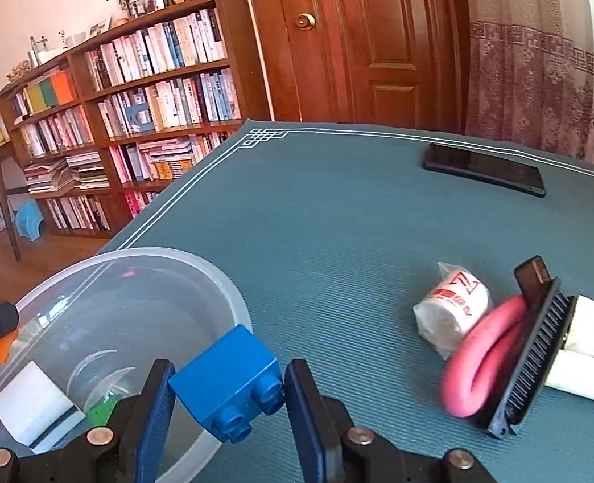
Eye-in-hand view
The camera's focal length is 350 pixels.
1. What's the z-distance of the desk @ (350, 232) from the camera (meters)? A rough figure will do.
about 0.32 m
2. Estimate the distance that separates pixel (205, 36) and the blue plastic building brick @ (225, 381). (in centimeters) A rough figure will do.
about 135 cm
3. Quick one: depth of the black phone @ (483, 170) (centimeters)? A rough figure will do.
about 39 cm
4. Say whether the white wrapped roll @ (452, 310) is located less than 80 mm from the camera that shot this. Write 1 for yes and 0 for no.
0
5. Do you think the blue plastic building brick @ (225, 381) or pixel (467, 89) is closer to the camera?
the blue plastic building brick @ (225, 381)
